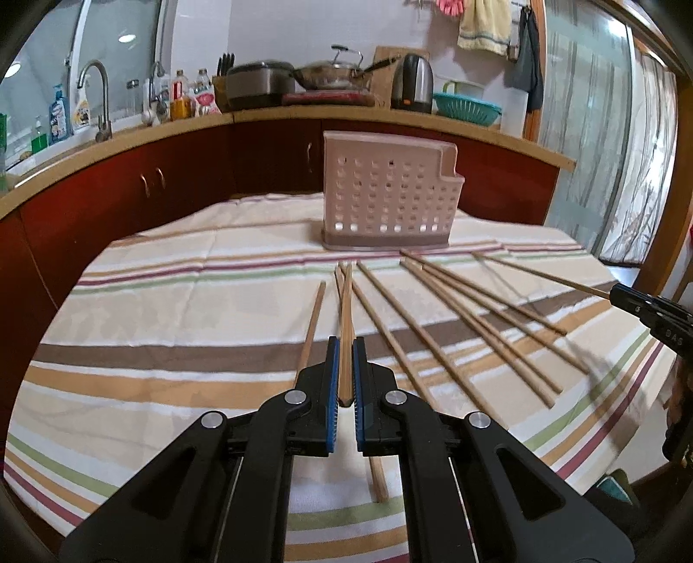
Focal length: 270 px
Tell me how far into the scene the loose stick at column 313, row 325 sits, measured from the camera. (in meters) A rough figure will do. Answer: Approx. 0.24 meters
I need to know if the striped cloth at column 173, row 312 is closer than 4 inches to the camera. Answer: Nope
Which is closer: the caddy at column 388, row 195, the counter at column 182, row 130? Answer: The caddy
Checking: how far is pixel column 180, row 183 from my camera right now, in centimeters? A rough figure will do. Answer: Approx. 66 centimeters
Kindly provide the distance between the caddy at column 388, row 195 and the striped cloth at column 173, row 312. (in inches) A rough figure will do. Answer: Approx. 11 inches
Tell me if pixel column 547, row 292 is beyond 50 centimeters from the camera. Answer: Nope
